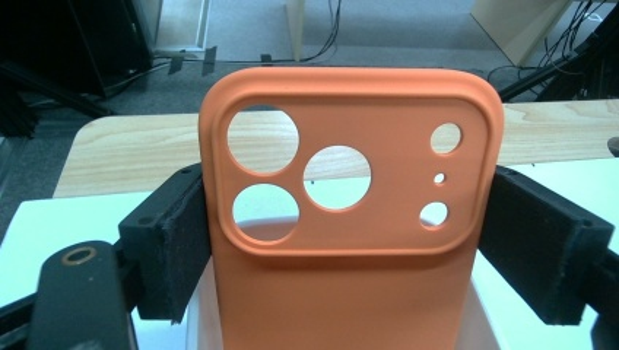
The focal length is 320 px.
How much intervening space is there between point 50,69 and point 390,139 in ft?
4.106

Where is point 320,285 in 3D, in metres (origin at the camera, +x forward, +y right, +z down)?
(0.083, 0.003, 0.029)

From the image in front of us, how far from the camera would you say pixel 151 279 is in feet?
0.205

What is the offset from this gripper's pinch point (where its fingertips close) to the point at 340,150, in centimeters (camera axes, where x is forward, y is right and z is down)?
(18.3, 1.9, -2.4)

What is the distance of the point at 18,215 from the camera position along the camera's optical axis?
20.4 centimetres

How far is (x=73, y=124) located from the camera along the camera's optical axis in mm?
1068

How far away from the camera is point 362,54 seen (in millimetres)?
1591

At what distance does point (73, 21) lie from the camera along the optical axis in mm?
858

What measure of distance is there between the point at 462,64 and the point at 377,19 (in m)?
0.551

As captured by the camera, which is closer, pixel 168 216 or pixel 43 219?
pixel 168 216

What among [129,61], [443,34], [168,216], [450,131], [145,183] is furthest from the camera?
[443,34]

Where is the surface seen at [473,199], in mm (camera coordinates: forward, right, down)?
(77, 40, 6)

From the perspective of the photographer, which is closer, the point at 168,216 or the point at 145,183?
the point at 168,216

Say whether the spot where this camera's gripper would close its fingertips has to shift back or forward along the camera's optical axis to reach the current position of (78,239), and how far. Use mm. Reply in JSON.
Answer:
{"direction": "forward", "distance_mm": 90}

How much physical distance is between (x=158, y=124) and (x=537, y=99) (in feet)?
5.160

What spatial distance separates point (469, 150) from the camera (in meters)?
0.073

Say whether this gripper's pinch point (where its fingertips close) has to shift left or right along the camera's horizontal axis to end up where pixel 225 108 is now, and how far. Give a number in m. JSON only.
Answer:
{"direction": "left", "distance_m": 0.028}

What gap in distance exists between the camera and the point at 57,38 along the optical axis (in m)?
0.891

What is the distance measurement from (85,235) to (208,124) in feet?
0.620

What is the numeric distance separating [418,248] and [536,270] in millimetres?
25

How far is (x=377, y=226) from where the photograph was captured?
7.7cm

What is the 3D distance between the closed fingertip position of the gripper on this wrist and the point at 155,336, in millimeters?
149

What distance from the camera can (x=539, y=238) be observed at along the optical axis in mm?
67

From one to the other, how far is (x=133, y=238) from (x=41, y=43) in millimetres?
1174

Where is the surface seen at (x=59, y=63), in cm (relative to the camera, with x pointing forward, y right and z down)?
(95.6, -76.1, -34.0)

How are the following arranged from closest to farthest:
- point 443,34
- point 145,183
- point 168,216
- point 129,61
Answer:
point 168,216 < point 145,183 < point 129,61 < point 443,34

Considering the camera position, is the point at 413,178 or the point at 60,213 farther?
the point at 60,213
